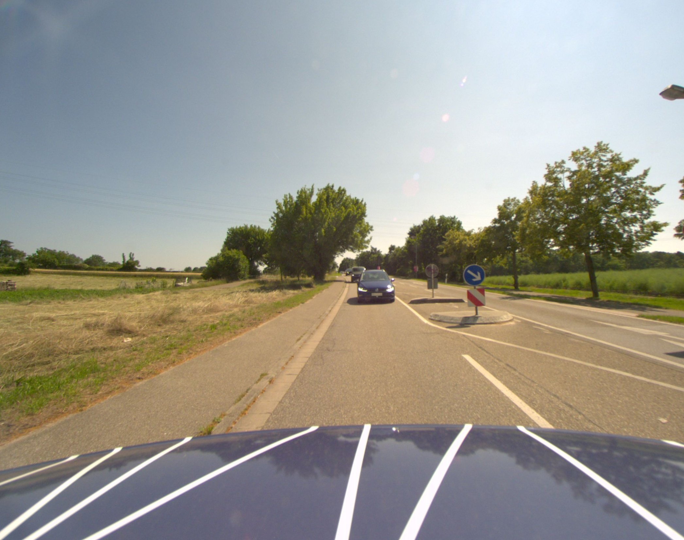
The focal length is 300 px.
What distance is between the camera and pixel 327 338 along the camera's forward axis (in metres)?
7.48

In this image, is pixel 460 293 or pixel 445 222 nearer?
pixel 460 293

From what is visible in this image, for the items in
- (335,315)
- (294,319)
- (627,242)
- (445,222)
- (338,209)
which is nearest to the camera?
(294,319)

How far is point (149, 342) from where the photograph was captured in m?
7.14

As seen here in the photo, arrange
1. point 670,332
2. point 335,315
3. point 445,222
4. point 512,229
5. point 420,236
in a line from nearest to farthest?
point 670,332, point 335,315, point 512,229, point 445,222, point 420,236

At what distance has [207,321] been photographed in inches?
378

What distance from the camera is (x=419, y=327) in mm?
8349

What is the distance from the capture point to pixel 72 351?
5971 mm

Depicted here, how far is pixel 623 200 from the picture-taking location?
1479 cm

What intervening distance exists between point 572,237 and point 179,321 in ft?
57.8

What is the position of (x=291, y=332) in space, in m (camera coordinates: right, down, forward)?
(-1.31, 1.69, 8.13)

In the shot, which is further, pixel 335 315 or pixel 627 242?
pixel 627 242

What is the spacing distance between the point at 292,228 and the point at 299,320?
3108 centimetres

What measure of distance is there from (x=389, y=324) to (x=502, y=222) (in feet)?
75.3

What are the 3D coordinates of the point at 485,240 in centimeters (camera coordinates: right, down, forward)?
(1386, -285, 2753)

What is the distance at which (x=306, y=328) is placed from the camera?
8698 mm

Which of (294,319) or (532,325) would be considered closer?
(532,325)

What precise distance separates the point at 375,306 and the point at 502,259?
2634 centimetres

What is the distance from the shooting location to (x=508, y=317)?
9453mm

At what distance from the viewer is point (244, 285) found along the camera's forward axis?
50.1 meters

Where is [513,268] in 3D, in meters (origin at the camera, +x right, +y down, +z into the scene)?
(16.21, -0.18, 26.86)

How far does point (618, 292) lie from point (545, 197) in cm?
1297

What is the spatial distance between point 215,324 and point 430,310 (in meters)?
7.64
